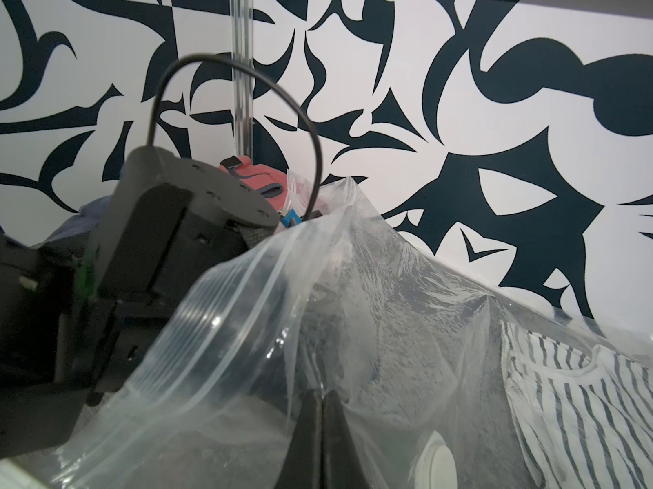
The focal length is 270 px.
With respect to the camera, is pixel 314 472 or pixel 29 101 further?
pixel 29 101

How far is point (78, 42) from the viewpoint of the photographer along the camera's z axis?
1.340ft

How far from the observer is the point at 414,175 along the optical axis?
0.517m

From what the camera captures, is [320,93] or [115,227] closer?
[115,227]

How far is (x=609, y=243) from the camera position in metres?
0.397

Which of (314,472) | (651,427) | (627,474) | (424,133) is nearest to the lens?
(314,472)

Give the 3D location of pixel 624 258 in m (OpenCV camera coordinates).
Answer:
(0.437, 0.019, 0.394)

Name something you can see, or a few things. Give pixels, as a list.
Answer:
- ribbed zip strip (222, 313)
- round white valve disc (438, 465)

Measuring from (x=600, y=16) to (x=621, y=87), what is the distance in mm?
83

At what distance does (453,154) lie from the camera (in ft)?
1.529

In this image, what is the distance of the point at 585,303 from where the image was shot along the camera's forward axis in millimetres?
440

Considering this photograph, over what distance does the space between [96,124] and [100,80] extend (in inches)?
2.54

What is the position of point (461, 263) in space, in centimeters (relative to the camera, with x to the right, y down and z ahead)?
(26.2, 3.5, 52.5)

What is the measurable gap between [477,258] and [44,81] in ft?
2.410

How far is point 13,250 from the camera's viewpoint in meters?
0.117

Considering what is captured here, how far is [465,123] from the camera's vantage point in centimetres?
44.0

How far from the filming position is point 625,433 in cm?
29.5

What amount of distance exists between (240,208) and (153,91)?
0.533m
